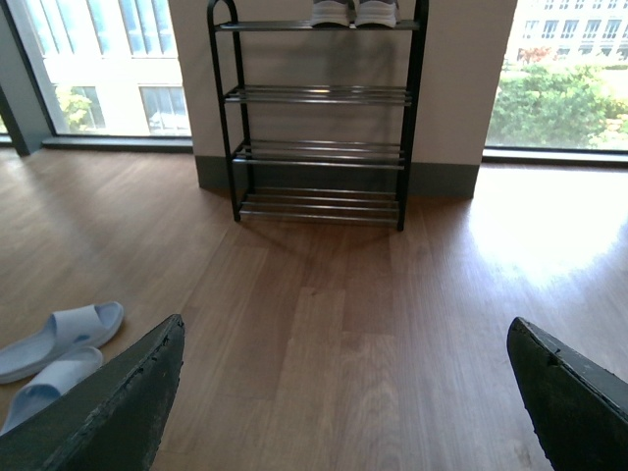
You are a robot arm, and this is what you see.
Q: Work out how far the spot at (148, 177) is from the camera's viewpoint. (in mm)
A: Seen from the camera, the spot at (148, 177) lies at a depth of 1427 mm.
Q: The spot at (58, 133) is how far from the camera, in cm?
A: Measured from the camera, the spot at (58, 133) is 175.3 cm away.
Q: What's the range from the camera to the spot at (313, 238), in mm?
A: The camera is separated from the spot at (313, 238) by 1073 mm.
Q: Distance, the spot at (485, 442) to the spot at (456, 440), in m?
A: Straight-line distance, the spot at (485, 442) to the spot at (456, 440): 0.042 m.
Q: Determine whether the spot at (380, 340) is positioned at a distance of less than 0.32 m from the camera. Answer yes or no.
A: no
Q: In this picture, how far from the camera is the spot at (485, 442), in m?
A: Relative to the camera, the spot at (485, 442) sits at a depth of 0.590 m.
